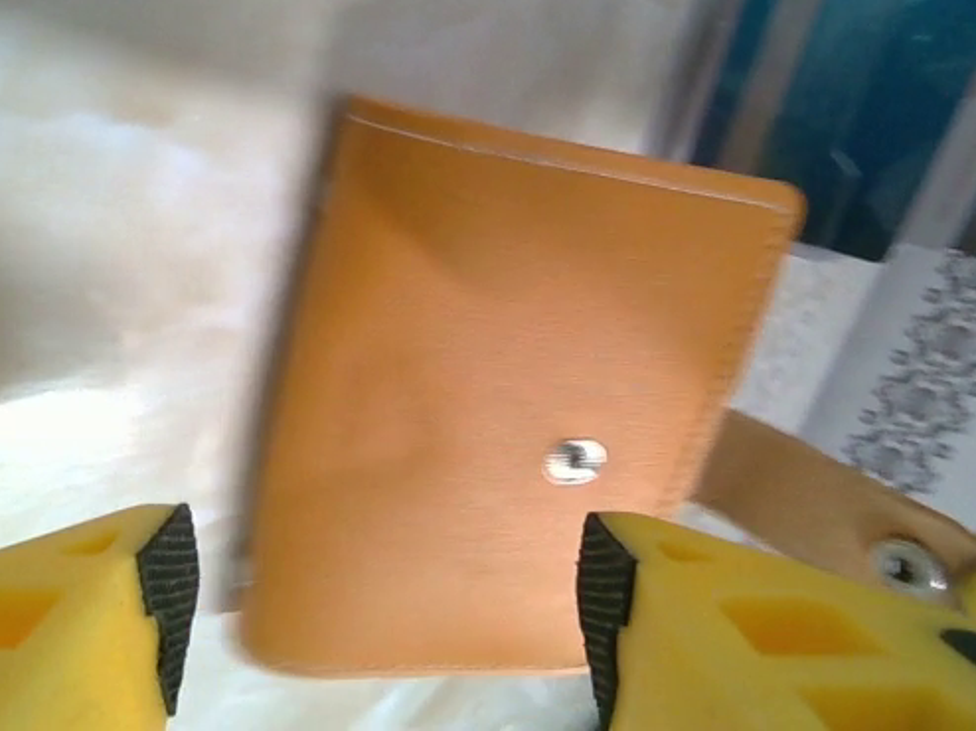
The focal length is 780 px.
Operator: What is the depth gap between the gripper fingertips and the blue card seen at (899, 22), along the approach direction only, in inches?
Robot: Something like 4.5 in.
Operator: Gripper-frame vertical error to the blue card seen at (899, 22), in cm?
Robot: It's 4.4 cm up in the gripper's frame.
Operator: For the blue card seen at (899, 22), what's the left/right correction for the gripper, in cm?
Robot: Just about 11.7 cm right.
